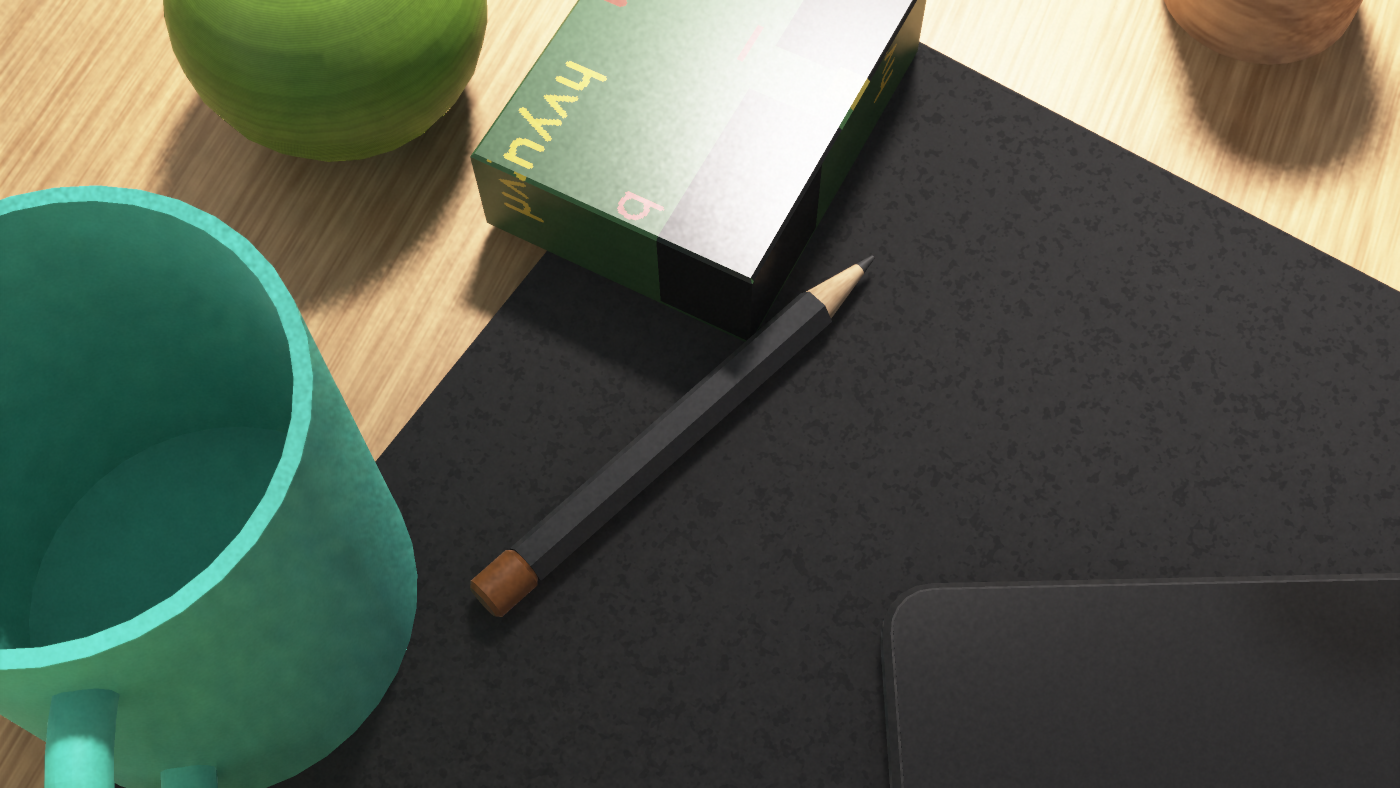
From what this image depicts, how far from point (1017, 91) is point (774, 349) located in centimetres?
9.7

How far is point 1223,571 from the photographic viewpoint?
13.36 inches

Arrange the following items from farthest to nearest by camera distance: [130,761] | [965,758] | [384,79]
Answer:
[384,79], [965,758], [130,761]

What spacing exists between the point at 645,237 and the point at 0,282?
0.413 feet

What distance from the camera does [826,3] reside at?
14.41 inches

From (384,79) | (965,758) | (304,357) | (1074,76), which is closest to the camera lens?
(304,357)

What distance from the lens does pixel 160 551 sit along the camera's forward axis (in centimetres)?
34.0

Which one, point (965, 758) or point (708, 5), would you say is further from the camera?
point (708, 5)

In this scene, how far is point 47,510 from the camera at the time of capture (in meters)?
0.335

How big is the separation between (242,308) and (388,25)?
0.260ft

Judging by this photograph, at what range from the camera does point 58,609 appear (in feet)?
1.098

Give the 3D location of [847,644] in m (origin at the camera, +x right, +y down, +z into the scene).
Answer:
(0.030, 0.051, 0.334)

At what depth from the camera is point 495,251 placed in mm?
377

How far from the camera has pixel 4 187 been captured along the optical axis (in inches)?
15.18

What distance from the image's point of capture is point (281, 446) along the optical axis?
349mm

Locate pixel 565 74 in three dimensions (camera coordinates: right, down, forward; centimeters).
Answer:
(-3.0, -7.0, 35.9)

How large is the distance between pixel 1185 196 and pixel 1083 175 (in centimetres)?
2.4

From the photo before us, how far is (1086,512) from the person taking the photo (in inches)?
13.59

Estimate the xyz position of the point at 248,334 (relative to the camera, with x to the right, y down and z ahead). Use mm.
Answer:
(-84, -11, 304)

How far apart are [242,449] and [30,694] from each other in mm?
107

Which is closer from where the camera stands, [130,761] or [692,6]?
[130,761]

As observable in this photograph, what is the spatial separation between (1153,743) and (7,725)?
0.229 m
